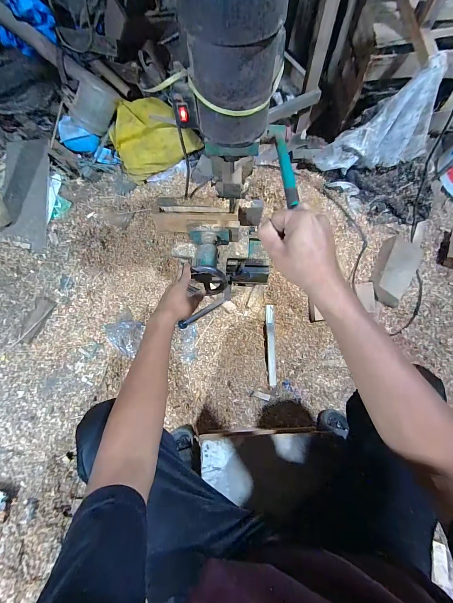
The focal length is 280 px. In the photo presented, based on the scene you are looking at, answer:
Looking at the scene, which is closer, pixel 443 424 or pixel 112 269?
pixel 443 424

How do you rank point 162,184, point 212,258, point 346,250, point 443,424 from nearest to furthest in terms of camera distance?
point 443,424, point 212,258, point 346,250, point 162,184

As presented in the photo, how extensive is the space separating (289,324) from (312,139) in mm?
851

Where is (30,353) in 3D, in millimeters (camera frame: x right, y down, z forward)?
(-630, 169, 896)

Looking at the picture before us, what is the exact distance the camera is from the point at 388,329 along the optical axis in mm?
928

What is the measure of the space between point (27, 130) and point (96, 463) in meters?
1.459

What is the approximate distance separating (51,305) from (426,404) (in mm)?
1042

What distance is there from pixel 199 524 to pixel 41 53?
1.550 meters

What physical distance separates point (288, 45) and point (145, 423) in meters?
1.547

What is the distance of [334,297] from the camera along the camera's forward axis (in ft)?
1.029

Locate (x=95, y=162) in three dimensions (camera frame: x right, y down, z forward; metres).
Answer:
(-0.540, -0.571, 1.145)

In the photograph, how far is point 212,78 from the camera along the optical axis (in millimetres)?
378

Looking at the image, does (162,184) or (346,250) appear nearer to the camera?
(346,250)

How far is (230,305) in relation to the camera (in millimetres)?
899

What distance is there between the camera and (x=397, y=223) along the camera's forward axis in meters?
1.024

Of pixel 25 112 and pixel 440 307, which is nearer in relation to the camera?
pixel 440 307

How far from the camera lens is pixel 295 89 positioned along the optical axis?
114.8 cm

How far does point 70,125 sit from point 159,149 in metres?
0.423

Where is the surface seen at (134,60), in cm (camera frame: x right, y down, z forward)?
(-37.4, -98.3, 113.2)

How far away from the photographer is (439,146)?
1.139 meters

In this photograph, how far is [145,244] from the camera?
97.8 cm

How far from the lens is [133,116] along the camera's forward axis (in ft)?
3.510

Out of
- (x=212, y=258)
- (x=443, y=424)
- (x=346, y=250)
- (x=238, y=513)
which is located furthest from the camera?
(x=346, y=250)
